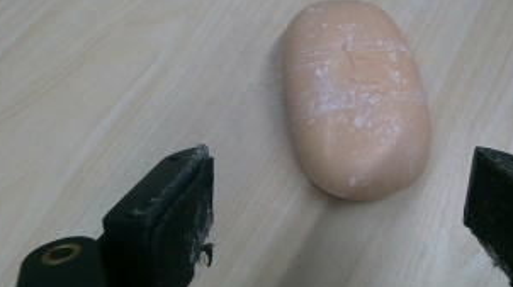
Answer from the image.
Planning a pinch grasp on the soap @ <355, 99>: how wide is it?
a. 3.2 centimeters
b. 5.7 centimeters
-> b
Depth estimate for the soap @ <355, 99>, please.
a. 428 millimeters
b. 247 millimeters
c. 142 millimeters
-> c
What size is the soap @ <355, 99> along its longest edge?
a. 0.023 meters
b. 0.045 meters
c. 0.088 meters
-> c
